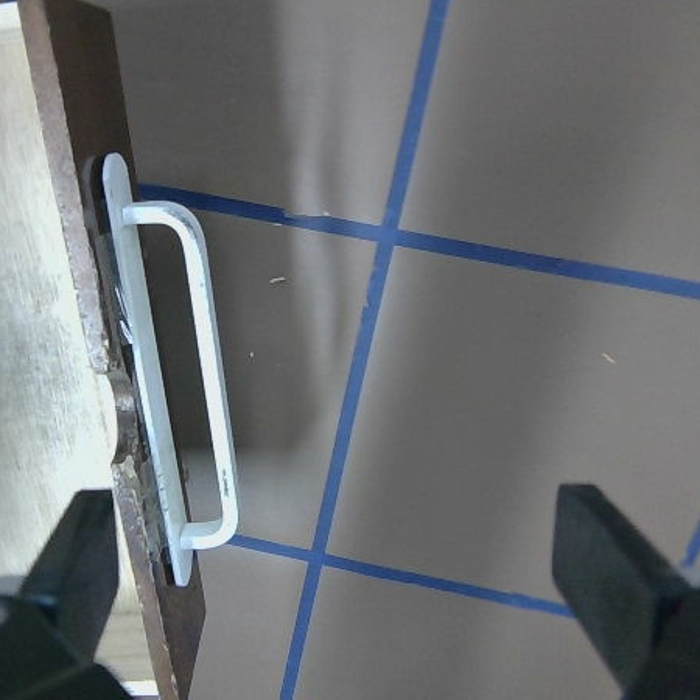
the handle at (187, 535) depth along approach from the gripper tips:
16.8 centimeters
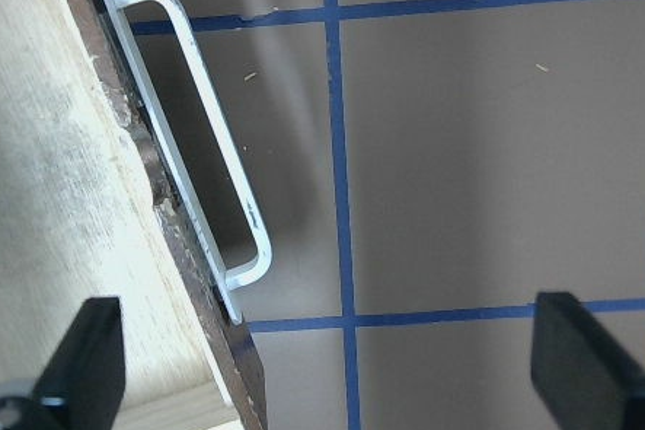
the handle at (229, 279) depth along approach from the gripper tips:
19.0 centimeters
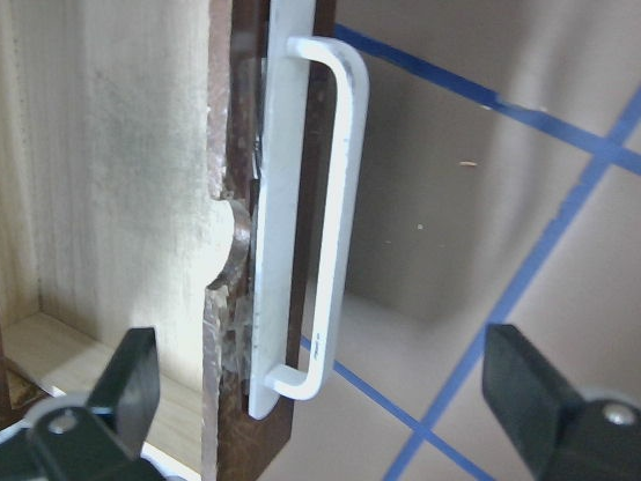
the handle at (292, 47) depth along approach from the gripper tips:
6.1 centimeters
